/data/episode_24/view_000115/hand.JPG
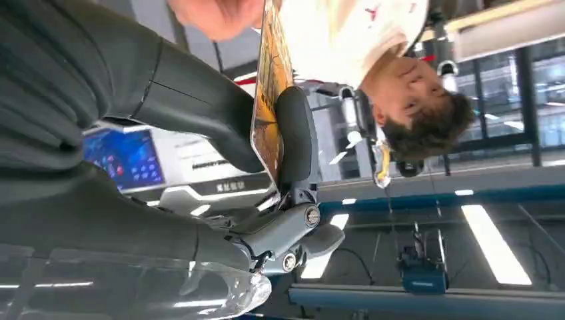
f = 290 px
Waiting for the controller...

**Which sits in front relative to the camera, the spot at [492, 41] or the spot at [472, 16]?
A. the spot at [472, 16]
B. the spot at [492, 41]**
A.

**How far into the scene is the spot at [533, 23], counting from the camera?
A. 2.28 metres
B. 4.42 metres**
A.

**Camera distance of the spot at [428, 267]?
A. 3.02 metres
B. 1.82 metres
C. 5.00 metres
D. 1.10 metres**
B.

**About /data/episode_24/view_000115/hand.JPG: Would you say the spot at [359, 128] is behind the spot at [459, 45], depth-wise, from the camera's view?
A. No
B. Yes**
A.

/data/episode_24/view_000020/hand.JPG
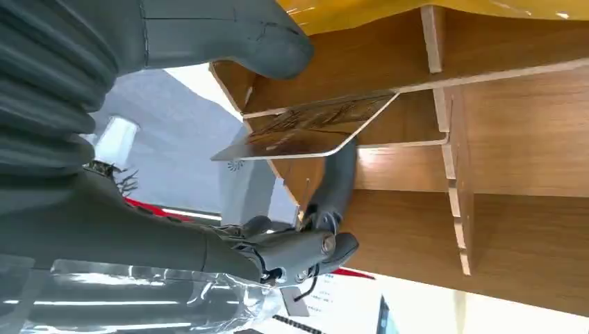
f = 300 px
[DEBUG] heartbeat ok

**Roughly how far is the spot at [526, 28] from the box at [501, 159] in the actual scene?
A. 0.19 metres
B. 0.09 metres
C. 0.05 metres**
B.

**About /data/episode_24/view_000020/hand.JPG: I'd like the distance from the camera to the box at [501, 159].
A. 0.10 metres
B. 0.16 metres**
B.

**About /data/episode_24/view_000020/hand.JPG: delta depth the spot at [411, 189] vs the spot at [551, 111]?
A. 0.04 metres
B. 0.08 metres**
B.

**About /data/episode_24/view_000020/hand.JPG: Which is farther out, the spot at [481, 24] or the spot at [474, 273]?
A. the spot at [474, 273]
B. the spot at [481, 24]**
A.

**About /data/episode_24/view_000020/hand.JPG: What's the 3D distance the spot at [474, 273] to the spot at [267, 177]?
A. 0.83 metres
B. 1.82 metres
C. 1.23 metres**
C.

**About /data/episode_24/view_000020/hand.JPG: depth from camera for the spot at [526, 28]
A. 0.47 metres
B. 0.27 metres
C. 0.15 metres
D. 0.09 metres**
D.

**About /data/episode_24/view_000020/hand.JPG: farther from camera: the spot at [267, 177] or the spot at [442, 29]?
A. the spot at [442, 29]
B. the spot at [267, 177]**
B.

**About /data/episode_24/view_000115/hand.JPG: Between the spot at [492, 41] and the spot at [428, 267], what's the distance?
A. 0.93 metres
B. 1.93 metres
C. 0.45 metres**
B.

